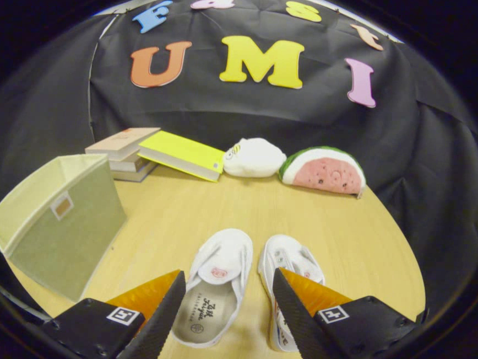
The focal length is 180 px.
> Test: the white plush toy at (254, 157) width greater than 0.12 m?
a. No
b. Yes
b
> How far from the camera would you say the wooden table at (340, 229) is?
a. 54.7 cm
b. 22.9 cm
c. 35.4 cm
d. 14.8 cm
c
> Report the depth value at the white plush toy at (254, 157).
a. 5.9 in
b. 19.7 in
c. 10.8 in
b
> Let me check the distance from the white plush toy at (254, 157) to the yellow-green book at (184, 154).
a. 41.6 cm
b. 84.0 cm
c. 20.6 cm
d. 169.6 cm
c
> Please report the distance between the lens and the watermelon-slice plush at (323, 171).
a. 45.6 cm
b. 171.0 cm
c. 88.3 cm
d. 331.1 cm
a
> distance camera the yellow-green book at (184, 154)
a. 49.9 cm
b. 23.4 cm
a
